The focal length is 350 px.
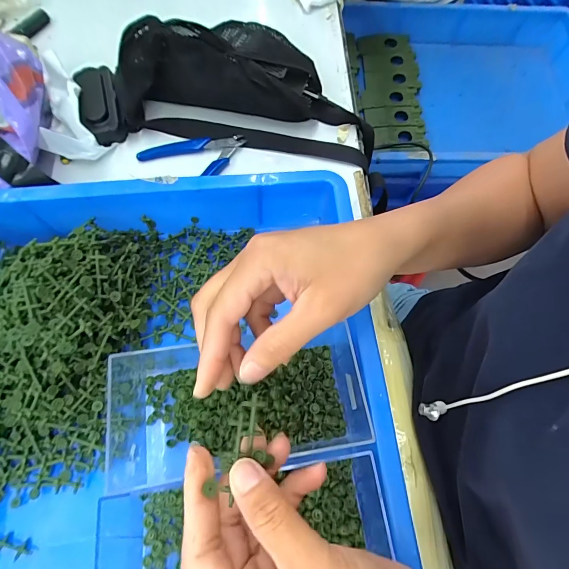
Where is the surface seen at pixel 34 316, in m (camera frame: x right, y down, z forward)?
(-0.178, 0.023, 0.252)

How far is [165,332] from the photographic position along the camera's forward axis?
0.33 m

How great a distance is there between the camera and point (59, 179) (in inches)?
15.86

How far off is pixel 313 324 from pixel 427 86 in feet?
2.18

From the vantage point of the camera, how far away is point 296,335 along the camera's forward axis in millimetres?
199

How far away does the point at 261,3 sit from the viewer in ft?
1.67

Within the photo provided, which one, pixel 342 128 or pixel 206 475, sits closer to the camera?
pixel 206 475

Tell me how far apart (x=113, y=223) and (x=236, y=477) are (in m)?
0.26

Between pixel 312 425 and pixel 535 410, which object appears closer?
pixel 535 410

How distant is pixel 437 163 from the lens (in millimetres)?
540

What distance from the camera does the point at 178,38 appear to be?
337 millimetres

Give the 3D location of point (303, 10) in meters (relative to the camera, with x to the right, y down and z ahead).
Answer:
(0.027, -0.391, 0.493)

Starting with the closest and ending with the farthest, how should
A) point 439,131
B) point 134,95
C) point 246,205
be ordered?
point 246,205 → point 134,95 → point 439,131

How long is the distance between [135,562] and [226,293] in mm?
229

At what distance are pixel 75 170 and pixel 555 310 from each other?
468mm

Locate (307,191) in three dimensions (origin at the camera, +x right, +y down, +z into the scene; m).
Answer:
(0.022, -0.089, 0.334)

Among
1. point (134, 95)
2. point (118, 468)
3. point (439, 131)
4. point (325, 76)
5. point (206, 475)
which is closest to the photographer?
point (206, 475)

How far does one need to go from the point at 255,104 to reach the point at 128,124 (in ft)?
0.48

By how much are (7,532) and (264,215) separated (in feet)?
1.11

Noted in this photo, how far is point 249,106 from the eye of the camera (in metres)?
0.41

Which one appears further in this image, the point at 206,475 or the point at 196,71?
the point at 196,71

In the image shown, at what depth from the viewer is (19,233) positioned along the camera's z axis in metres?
0.34

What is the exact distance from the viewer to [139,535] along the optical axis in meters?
0.28
